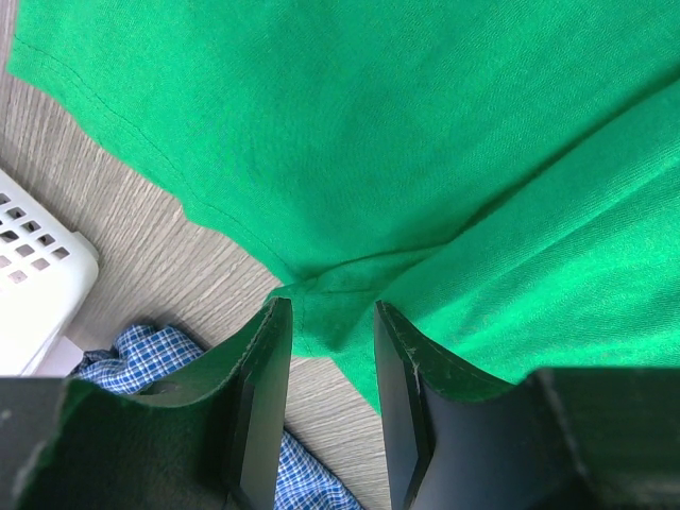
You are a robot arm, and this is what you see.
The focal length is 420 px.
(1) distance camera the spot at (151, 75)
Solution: 16.3 cm.
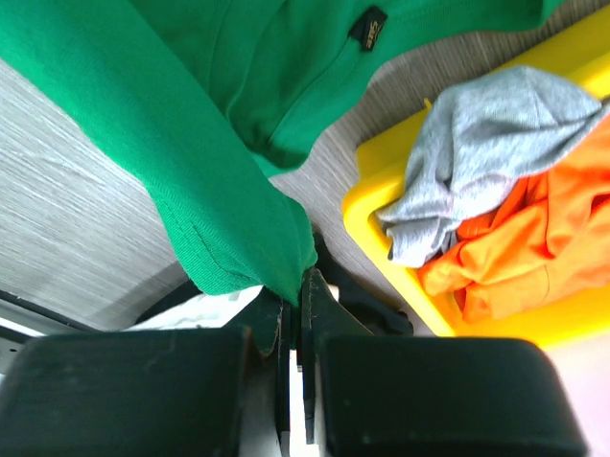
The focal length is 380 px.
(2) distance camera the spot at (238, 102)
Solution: 20.0 cm.
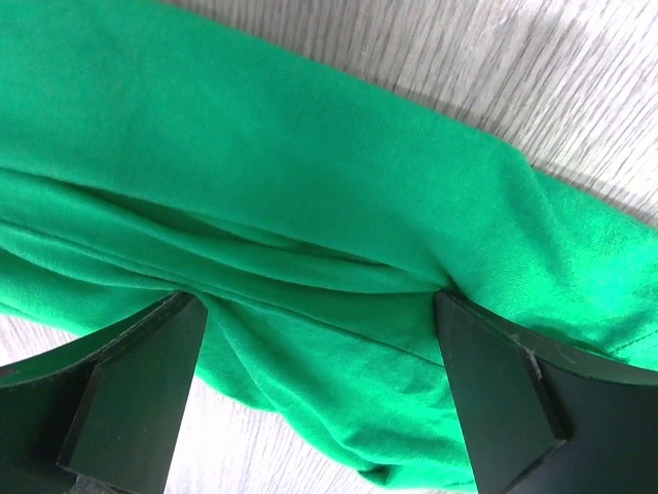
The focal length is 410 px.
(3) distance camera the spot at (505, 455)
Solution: 9.6 cm.
